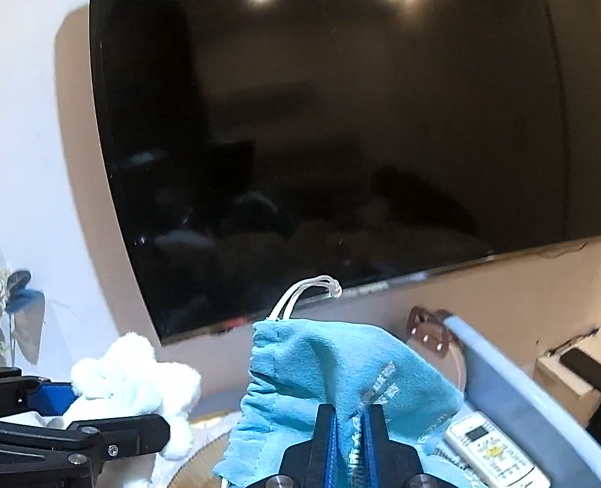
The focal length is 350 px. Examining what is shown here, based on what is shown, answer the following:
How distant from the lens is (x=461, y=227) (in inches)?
13.85

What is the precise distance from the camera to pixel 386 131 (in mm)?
309

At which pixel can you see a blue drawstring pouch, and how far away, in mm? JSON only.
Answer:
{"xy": [338, 377], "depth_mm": 121}

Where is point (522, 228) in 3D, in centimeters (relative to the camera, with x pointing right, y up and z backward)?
(26.7, 3.2, -37.0)

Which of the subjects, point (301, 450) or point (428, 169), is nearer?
point (301, 450)

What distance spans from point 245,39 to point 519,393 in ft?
1.364

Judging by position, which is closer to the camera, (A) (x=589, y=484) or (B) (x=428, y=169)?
(A) (x=589, y=484)

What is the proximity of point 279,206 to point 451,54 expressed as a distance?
0.756 ft

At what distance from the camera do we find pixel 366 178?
318 millimetres

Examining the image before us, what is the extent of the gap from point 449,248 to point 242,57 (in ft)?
0.917

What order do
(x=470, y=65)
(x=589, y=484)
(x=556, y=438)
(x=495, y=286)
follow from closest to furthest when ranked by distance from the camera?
(x=589, y=484) → (x=556, y=438) → (x=470, y=65) → (x=495, y=286)

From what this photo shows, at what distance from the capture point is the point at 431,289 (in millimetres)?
495

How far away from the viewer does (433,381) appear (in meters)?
0.124

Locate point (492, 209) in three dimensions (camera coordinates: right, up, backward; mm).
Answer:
(211, 48, -353)

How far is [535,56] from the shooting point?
31.0 cm

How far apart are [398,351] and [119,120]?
11.08 inches

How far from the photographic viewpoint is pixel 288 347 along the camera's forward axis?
130 millimetres

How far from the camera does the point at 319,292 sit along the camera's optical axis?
336 mm
